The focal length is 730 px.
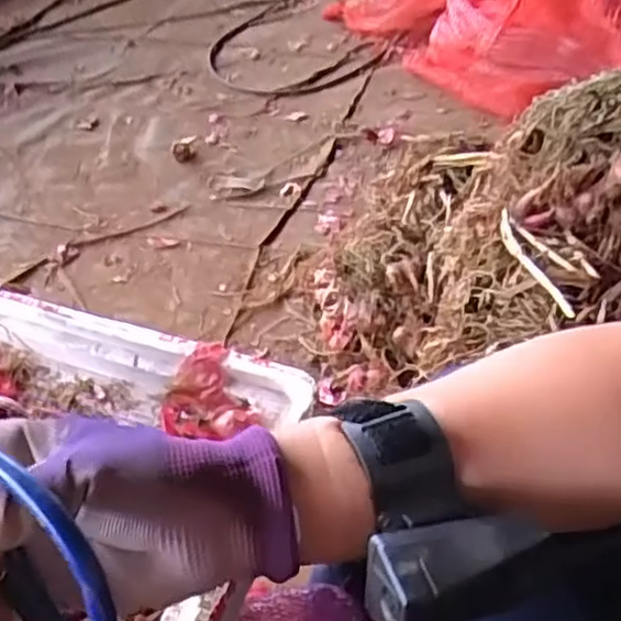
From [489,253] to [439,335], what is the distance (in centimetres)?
13.2

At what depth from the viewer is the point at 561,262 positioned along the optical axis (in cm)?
85.8

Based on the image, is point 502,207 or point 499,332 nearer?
point 499,332

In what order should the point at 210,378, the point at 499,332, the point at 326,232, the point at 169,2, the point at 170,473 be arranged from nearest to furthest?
the point at 170,473 → the point at 210,378 → the point at 499,332 → the point at 326,232 → the point at 169,2

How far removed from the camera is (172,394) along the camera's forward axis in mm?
479

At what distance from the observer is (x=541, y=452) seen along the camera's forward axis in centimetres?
29.9

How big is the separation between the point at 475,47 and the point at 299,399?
1.281 meters

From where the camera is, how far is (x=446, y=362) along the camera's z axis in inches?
33.13

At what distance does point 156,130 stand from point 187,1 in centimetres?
66.2

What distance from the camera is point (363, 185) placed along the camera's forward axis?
130.6 cm

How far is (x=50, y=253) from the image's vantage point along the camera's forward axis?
3.862ft

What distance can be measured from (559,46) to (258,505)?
1435 mm

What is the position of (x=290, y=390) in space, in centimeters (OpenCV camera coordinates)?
(-1.3, 5.1, 46.2)

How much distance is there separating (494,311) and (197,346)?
0.470 meters

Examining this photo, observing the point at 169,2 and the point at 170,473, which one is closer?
the point at 170,473

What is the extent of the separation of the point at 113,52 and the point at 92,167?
0.470m

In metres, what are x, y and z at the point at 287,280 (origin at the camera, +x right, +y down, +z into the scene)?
(-0.036, -0.044, 1.119)

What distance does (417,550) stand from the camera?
260 millimetres

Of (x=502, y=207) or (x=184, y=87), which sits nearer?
(x=502, y=207)

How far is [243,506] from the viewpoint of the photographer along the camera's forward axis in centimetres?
27.0

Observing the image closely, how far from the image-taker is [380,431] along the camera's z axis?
0.288 meters

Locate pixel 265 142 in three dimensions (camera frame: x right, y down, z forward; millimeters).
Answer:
(-88, -320, 1418)

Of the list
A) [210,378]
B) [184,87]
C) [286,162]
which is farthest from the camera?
[184,87]
